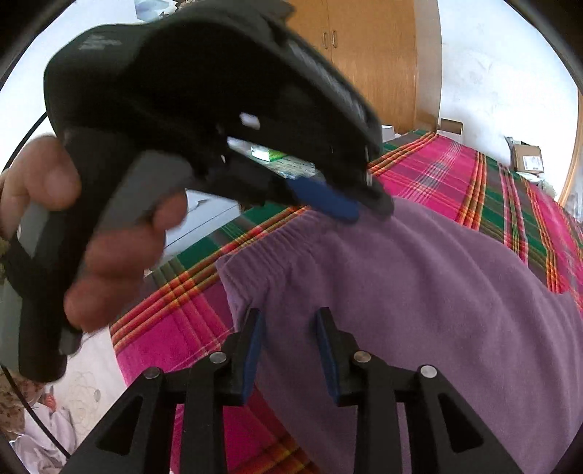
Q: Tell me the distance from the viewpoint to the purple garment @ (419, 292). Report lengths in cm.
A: 12.0 centimetres
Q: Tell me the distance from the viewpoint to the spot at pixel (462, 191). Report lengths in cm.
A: 23.3 centimetres
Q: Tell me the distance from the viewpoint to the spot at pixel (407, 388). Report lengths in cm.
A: 6.2 centimetres
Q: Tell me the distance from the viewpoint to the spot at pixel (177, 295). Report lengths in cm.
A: 15.6 centimetres
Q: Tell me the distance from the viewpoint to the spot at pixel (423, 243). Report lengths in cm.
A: 13.4 centimetres
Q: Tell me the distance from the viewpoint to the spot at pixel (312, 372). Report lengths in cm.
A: 10.7 centimetres
